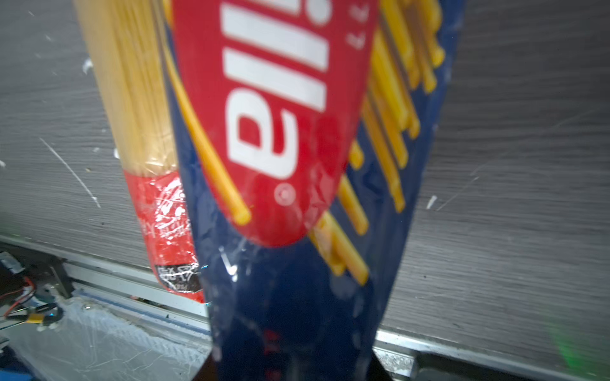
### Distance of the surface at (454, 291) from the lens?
Its depth is about 5.3 in.

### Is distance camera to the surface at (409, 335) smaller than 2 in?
no

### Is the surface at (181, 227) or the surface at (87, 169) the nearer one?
The surface at (181, 227), by the look of it.

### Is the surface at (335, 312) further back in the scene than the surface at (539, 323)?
no

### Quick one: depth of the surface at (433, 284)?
It's about 5.4 in away.

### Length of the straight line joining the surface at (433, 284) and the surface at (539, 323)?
Close to 2.3 in.

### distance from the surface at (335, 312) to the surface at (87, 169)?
About 9.9 in apart.

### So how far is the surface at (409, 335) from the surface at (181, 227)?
Somewhere around 7.0 in.

